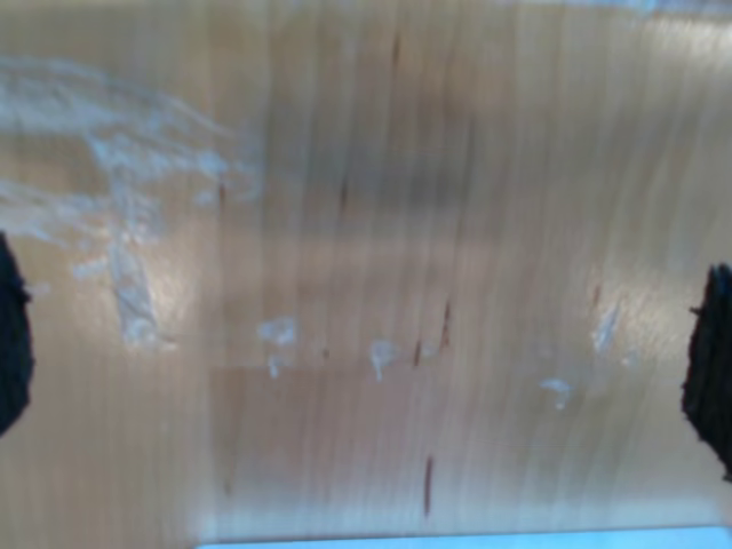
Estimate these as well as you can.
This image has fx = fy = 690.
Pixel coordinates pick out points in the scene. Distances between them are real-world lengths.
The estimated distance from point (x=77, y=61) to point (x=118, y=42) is 0.008 m.
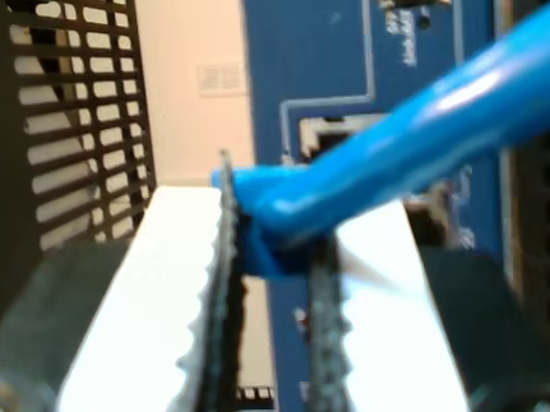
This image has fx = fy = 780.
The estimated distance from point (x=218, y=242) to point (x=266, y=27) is 0.068 m.
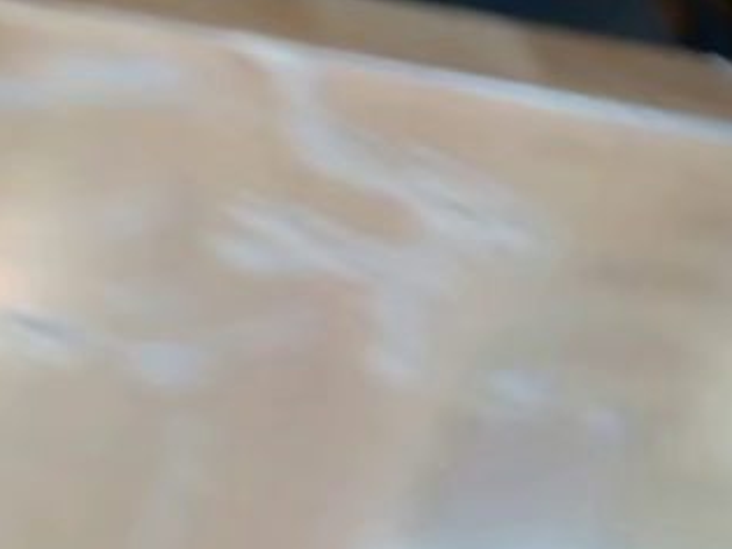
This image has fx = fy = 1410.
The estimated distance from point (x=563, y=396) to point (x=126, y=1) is 0.124 m.
